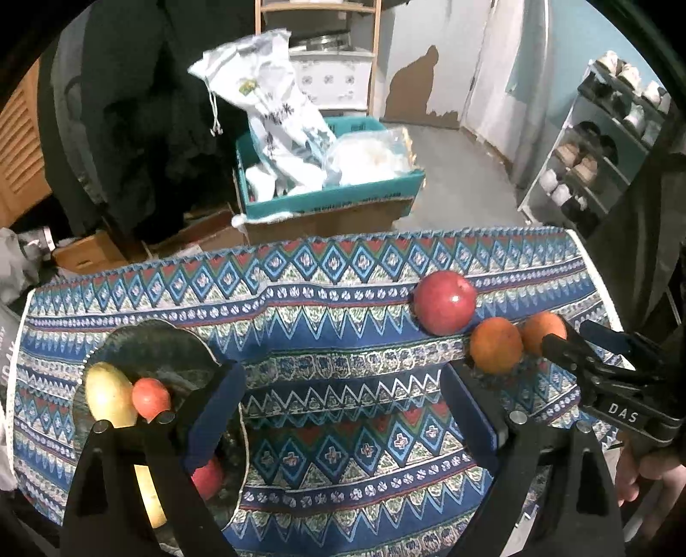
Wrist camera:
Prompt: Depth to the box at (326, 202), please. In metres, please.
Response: 0.444 metres

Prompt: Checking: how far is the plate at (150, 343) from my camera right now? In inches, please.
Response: 9.0 inches

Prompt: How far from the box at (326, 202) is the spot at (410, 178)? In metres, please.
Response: 0.170 metres

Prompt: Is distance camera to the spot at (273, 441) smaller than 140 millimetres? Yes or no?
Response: no

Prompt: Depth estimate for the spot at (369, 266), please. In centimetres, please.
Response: 31.6 centimetres

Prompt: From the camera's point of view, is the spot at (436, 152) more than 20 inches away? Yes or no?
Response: yes

